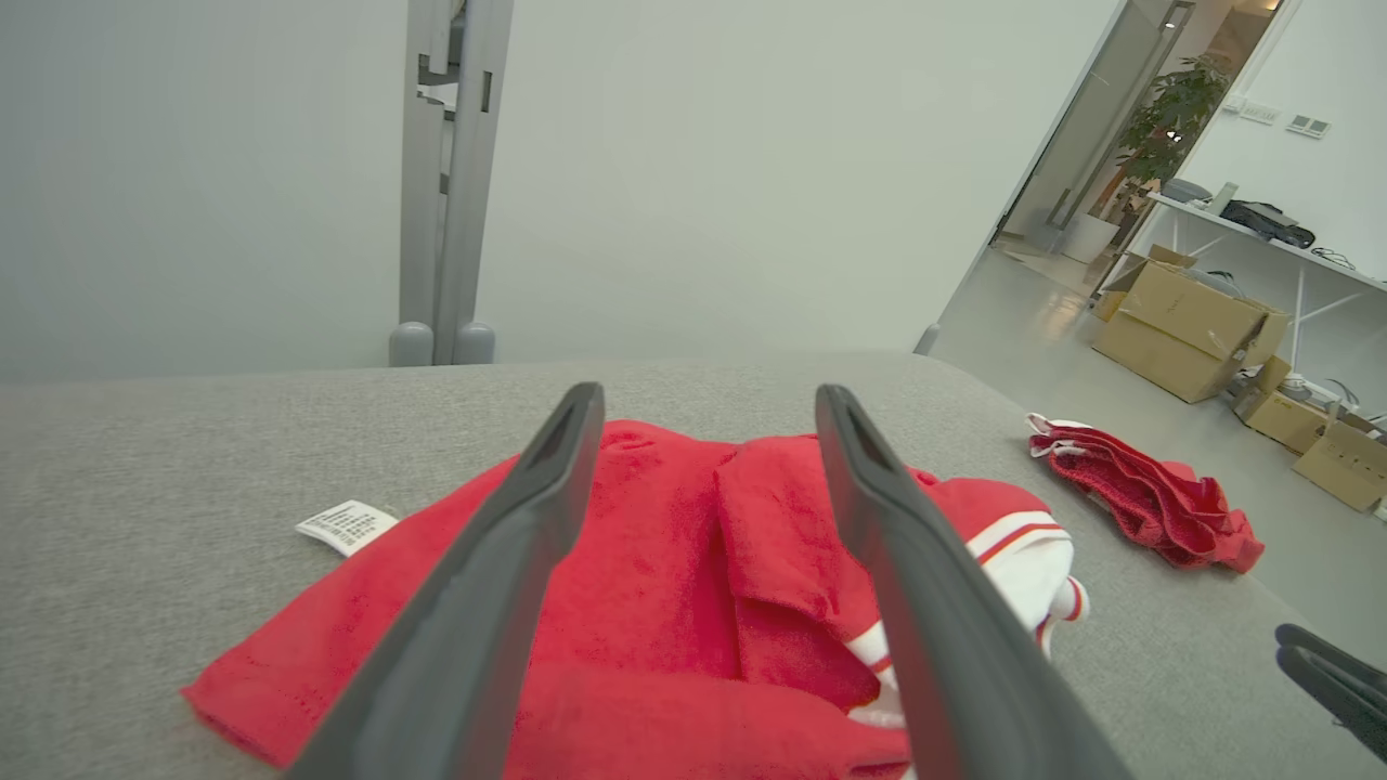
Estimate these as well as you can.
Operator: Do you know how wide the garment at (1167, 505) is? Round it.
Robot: 6 cm, roughly.
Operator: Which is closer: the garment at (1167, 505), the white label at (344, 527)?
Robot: The white label is in front.
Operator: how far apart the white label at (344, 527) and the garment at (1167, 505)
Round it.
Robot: Looks like 50 cm.
